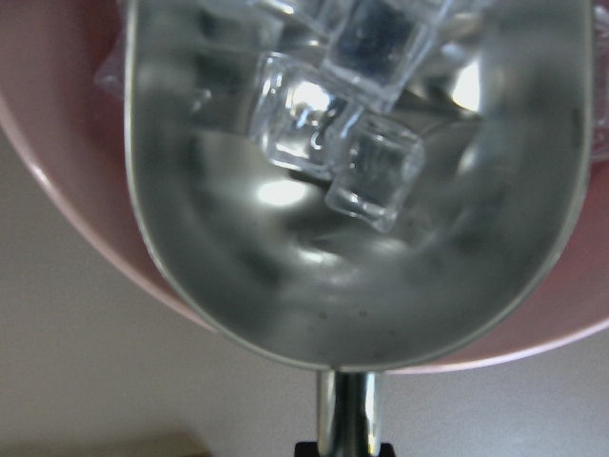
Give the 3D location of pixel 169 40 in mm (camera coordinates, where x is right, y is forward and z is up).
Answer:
(-31, 100, 42)

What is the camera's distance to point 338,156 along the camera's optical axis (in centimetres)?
11.4

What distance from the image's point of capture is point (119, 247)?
120 mm

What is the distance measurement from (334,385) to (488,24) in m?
0.09

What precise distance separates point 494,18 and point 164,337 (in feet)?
0.66

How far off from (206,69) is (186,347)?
6.38 inches

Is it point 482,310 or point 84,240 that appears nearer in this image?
point 482,310

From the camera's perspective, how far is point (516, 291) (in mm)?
98

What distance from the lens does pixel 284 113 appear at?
0.370 feet

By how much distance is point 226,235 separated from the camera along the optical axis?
0.11 metres

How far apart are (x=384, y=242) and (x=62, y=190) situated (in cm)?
8.5

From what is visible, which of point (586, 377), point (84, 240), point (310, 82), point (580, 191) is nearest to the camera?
point (580, 191)

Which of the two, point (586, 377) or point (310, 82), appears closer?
point (310, 82)

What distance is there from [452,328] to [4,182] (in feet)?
0.66

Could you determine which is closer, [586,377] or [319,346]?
[319,346]

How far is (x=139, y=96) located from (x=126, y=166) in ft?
0.07

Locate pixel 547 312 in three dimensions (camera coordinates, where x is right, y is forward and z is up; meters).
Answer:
(0.071, 0.129, -0.025)

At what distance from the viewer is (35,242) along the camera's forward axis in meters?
0.21

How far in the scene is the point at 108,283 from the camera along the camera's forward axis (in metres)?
0.21

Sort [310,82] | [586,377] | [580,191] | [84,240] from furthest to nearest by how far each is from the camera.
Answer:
[586,377] → [84,240] → [310,82] → [580,191]

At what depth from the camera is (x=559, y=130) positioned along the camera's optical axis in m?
0.09

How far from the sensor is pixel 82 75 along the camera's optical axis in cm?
12.7

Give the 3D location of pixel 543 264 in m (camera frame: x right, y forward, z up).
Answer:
(0.052, 0.096, -0.008)
